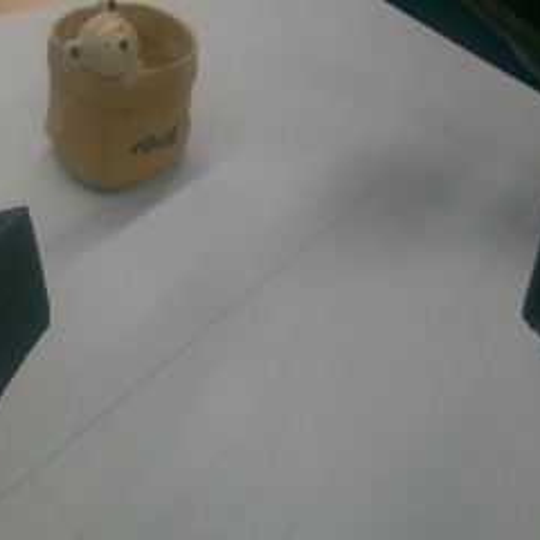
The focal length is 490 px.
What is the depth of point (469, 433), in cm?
25.1
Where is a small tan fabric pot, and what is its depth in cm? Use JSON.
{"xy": [115, 124], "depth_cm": 25.4}
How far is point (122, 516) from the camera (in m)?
0.195
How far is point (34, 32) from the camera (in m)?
0.370
